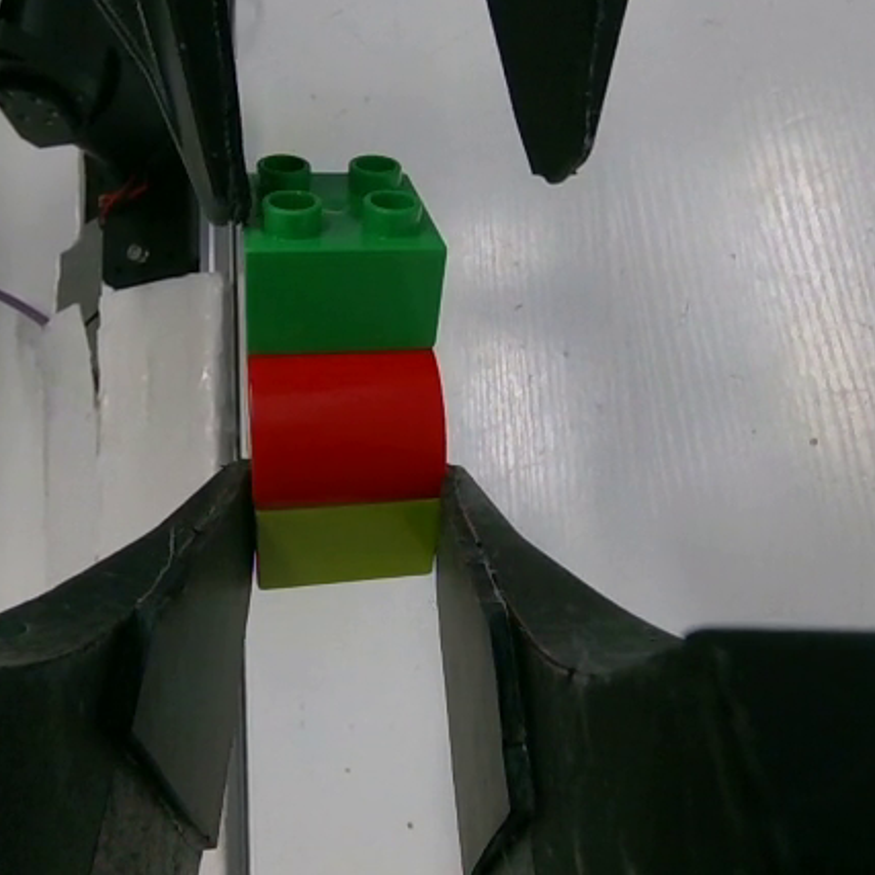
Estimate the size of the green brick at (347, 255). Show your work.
Physical span: about 3.1 cm
Opposite edges: (244, 255), (445, 255)
Span in the image = 445 - 244 = 201 px
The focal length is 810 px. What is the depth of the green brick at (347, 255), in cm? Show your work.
Distance from the camera = focal length * physical span / span in the image = 810 * 3.1 / 201 = 12.5 cm
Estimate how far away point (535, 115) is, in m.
0.14
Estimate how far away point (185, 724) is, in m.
0.09
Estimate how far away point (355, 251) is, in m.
0.12
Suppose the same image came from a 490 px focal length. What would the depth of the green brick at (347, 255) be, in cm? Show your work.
Distance from the camera = focal length * physical span / span in the image = 490 * 3.1 / 201 = 7.6 cm
